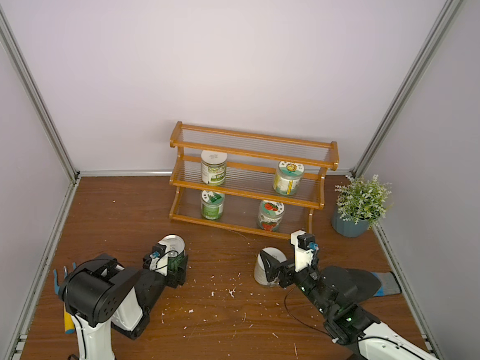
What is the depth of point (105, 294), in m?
0.510
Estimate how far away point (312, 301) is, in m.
0.671
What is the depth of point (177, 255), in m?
0.868
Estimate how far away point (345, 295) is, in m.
0.579
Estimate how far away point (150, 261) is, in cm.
86.5
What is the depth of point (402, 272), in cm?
100.2
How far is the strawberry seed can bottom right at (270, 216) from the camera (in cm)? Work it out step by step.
Actual span: about 10.7 cm
Endpoints: (267, 231), (273, 201)
Apparent span = sqrt((273 - 267)^2 + (231 - 201)^2) = 31 px
Focal length: about 300 px
Depth = focal length * actual span / apparent span = 300 * 10.7 / 31 = 103.5 cm
